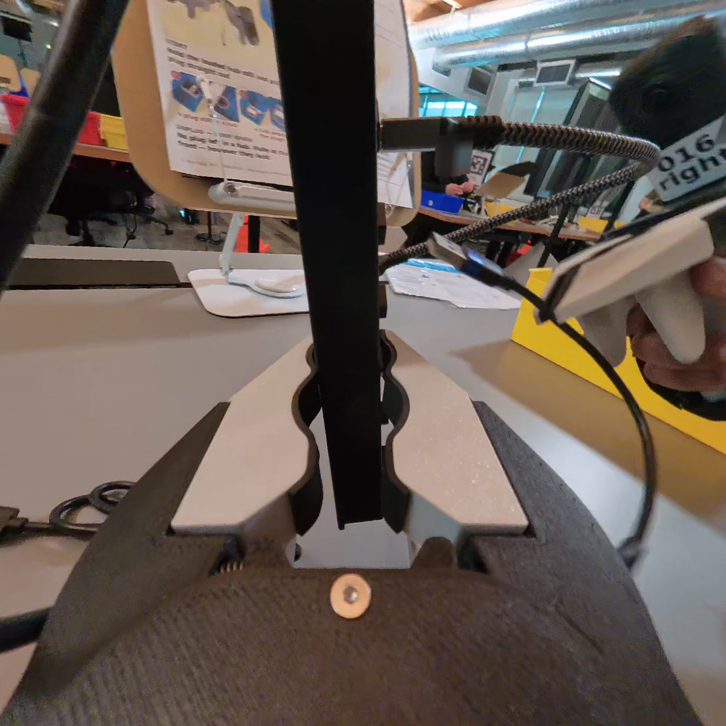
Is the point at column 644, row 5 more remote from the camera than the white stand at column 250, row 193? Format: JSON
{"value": true}
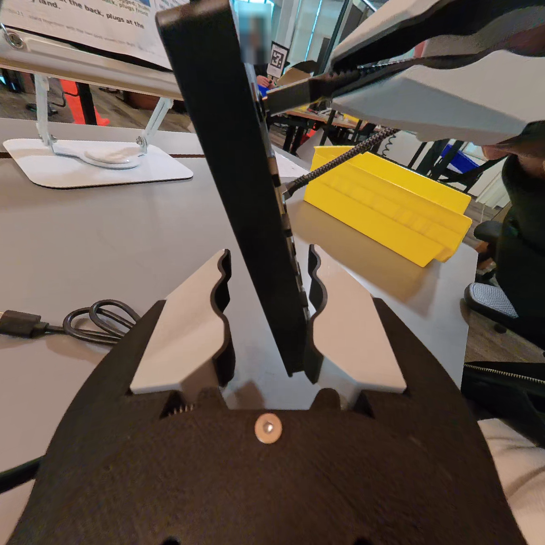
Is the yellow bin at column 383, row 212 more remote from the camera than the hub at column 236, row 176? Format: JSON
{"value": true}
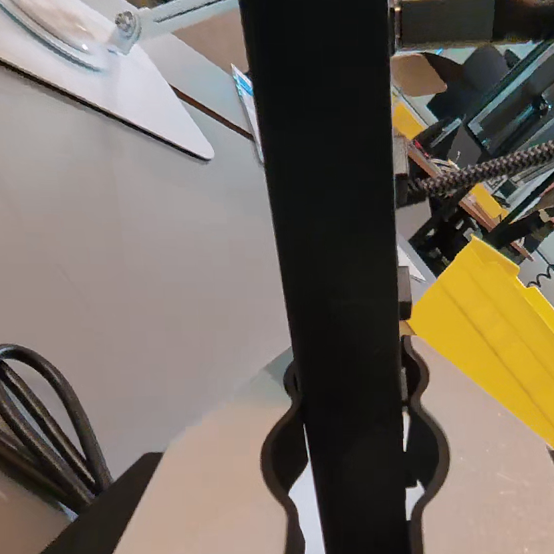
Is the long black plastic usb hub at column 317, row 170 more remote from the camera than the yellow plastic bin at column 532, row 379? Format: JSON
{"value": false}
